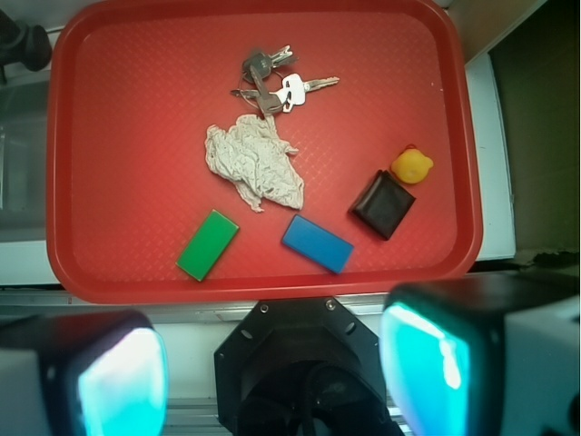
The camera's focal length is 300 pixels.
the red tray near (91, 273) range from camera (inches): 11.1
direct distance the crumpled white cloth near (254, 166)–the black block near (382, 203) (inches): 4.8
estimated depth of the blue block near (316, 242) (inches): 10.8
the black block near (382, 203) depth (from camera) (inches): 10.7
